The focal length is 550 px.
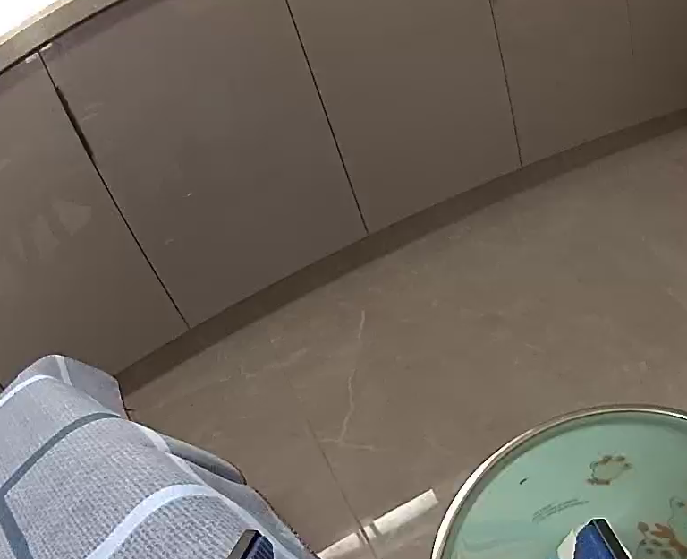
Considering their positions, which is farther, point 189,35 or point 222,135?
point 222,135

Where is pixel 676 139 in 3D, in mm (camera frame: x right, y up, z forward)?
(932, 455, 1364)

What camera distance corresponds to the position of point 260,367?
1.098 m

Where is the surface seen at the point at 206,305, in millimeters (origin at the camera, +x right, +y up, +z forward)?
(-289, -48, 1143)

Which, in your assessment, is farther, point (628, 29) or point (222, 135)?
point (628, 29)

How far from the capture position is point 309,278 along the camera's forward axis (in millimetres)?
1216

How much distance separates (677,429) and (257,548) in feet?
0.910

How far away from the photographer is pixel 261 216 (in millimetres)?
1103

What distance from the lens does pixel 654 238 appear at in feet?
3.409

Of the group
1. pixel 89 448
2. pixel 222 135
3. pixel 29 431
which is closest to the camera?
pixel 89 448

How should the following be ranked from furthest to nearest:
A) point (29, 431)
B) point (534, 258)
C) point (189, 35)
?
point (534, 258) > point (189, 35) > point (29, 431)

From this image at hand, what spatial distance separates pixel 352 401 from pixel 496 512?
649 mm

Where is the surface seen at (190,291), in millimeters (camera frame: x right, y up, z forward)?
(-317, -16, 1116)

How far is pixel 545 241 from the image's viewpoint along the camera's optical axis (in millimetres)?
1135

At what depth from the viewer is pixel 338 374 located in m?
1.008

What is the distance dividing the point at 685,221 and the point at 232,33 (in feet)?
3.284

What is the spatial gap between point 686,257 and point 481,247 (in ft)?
1.447

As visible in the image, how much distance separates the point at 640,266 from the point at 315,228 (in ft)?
2.185

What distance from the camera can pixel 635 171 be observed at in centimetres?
127.5

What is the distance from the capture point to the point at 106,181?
954mm

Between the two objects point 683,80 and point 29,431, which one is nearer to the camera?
point 29,431

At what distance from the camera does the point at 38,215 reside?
3.035 ft

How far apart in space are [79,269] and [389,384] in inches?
25.21
